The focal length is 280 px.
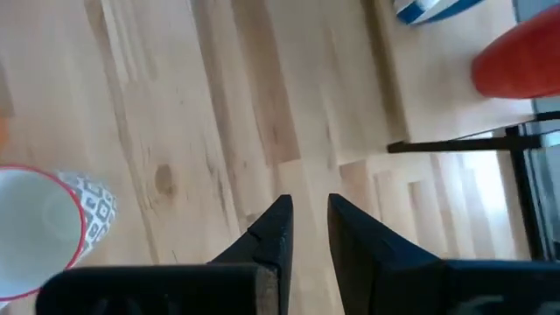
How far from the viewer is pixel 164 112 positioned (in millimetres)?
302

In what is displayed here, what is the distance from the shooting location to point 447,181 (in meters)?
0.388

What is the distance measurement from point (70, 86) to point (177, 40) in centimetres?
11.5

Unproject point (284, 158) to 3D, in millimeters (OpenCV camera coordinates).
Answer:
(-1, 1, 333)

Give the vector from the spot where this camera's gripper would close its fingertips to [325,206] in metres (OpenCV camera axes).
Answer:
(0.038, 0.041, 0.234)

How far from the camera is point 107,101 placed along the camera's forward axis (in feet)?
0.945

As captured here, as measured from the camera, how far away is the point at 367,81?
0.363 m

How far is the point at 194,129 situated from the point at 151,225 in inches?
4.35

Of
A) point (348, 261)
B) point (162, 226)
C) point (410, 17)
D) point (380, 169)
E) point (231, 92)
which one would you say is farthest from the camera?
point (380, 169)

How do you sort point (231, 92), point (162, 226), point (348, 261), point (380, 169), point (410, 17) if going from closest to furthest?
point (348, 261) → point (410, 17) → point (162, 226) → point (231, 92) → point (380, 169)

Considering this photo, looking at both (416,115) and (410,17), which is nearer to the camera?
(410,17)

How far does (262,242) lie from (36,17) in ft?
1.156

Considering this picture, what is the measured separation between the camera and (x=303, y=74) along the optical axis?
342 millimetres

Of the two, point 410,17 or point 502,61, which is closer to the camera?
point 410,17

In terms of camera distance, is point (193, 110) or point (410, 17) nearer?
point (410, 17)

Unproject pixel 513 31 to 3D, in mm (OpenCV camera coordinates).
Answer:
(244, -136, 301)

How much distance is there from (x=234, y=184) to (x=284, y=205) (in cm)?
23.0

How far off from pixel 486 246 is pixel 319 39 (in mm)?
370

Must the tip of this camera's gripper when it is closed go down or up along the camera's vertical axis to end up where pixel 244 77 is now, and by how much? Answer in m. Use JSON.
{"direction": "up", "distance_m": 0.110}

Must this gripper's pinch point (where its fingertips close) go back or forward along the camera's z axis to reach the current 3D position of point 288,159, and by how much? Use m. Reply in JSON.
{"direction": "forward", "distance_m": 0.225}

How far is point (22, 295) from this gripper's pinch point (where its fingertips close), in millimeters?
204

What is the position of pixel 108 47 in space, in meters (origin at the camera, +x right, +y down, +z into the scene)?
(-0.183, -0.114, 0.290)

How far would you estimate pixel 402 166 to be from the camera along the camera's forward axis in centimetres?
37.1

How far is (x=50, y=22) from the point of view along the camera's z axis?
0.911 ft

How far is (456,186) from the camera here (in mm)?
392

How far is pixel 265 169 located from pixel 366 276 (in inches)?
10.34

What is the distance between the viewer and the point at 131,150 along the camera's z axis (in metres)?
0.292
